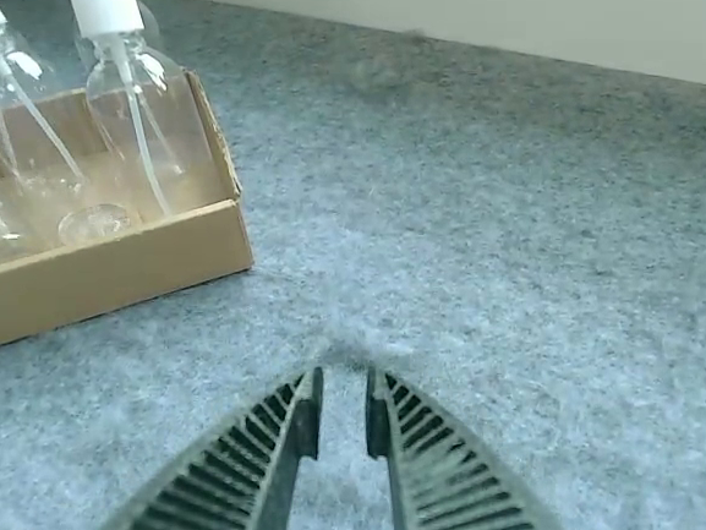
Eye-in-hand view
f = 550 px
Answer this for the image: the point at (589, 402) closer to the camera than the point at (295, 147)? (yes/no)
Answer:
yes
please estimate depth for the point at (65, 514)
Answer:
19.0 cm
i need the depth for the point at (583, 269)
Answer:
25.4 cm
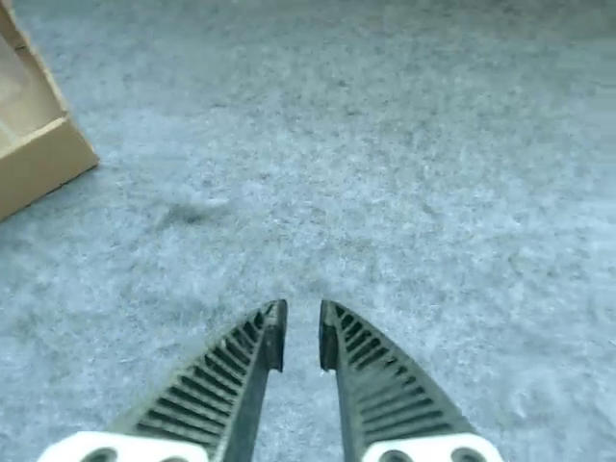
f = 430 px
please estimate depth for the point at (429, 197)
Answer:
25.2 cm
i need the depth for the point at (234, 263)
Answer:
24.0 cm
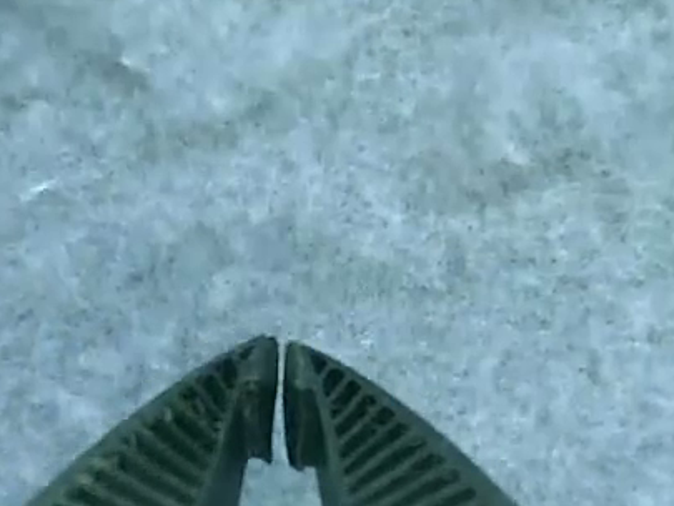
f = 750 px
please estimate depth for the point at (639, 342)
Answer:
13.6 cm
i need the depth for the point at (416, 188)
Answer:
14.0 cm
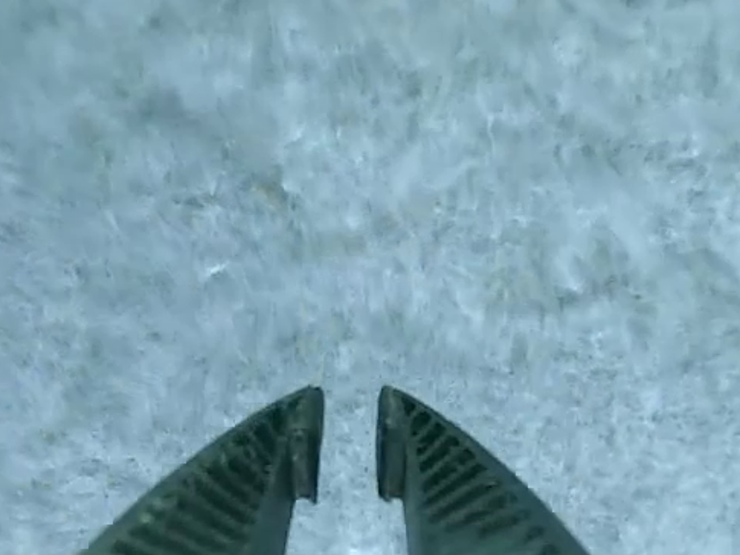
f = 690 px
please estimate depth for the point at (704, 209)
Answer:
17.0 cm
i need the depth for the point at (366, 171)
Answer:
17.2 cm
